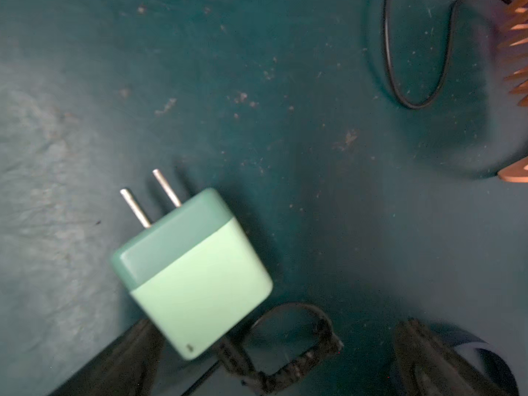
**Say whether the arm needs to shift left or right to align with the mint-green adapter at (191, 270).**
left

